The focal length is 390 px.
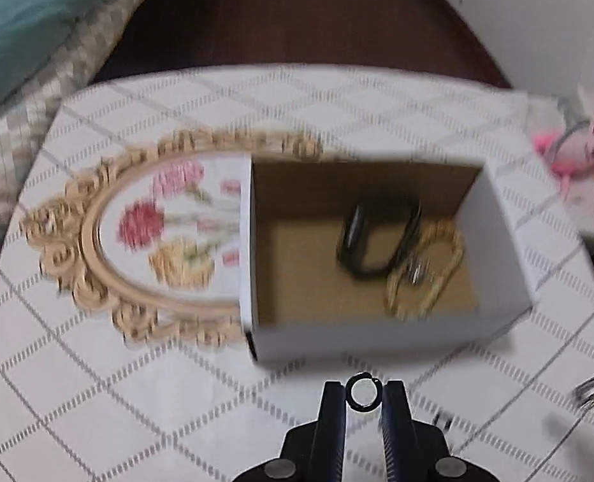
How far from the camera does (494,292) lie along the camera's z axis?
0.843ft

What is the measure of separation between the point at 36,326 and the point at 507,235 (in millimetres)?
364

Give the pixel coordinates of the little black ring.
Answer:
(362, 391)

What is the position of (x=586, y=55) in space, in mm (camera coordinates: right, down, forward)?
(717, -524, 733)

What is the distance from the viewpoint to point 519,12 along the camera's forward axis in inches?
38.68

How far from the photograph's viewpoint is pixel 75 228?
30.8cm

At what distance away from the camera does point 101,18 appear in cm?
53.8

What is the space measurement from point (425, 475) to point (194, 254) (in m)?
0.259

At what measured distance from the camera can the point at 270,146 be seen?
0.362 metres

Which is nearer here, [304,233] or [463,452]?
[463,452]

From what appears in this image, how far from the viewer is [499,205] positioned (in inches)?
9.90

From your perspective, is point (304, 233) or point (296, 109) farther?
point (296, 109)

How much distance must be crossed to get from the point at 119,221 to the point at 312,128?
0.657 feet

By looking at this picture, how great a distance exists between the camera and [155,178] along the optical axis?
0.338 meters

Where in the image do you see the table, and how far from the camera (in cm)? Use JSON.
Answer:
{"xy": [115, 405], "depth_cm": 23.4}

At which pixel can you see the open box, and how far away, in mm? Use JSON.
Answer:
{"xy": [389, 332], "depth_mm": 219}

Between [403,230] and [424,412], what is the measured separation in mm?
148

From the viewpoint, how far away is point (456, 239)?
1.009 feet

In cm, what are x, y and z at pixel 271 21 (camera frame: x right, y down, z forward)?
(-12.7, -85.0, 134.5)

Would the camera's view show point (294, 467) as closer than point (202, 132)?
Yes
